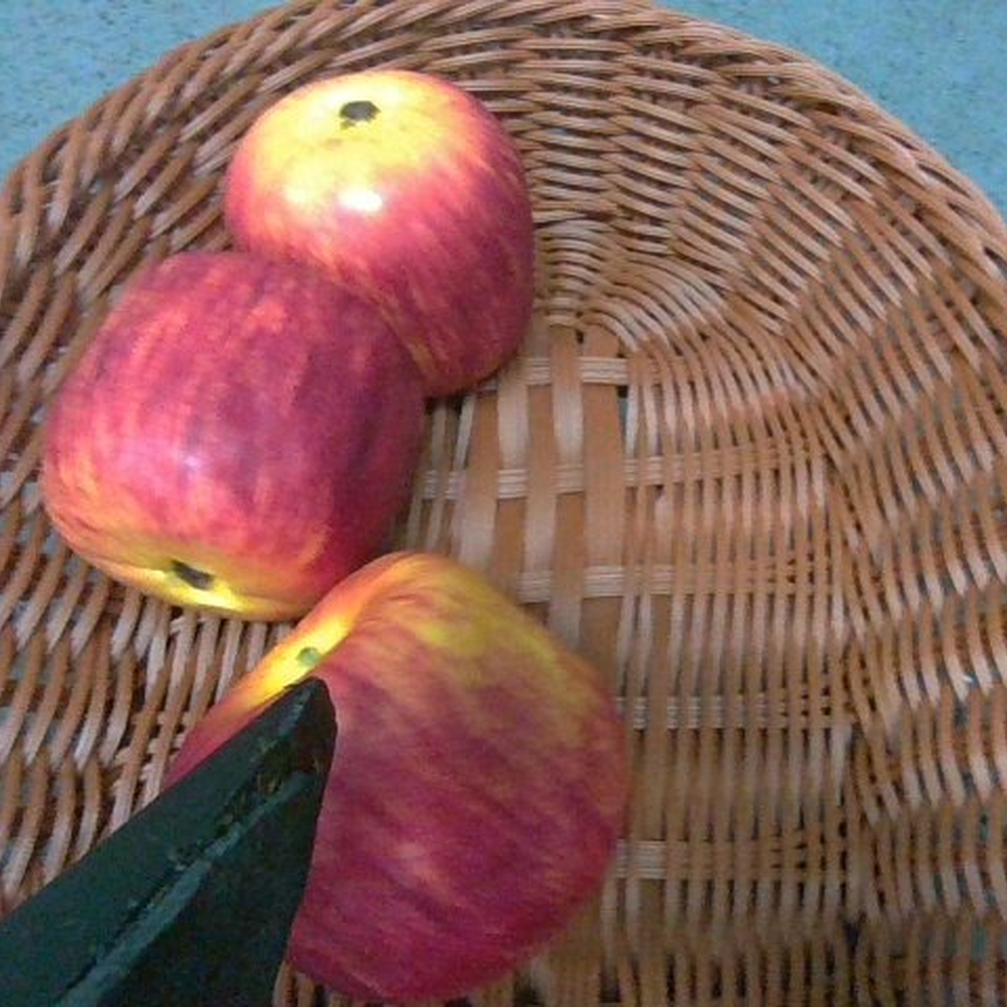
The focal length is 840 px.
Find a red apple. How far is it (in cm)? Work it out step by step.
Pixel: (374, 177)
Edge pixels: (271, 107), (529, 305)
Span in the image = √((529 − 271)² + (305 − 107)²) = 325 px
Actual span ≈ 7.0 cm
Distance = focal length × actual span / span in the image = 840 × 7.0 / 325 = 18.1 cm
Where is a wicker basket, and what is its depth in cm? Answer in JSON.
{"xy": [789, 462], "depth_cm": 22.8}
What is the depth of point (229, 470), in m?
0.14
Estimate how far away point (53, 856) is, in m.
0.16
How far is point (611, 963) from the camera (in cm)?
17.1
